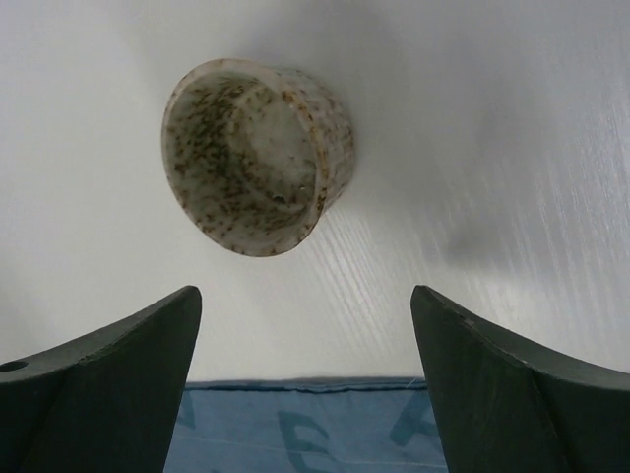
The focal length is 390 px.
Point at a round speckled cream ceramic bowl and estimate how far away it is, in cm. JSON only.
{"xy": [259, 147], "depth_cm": 17.5}
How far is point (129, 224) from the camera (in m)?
0.249
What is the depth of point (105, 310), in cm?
30.5
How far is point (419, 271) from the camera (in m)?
0.170
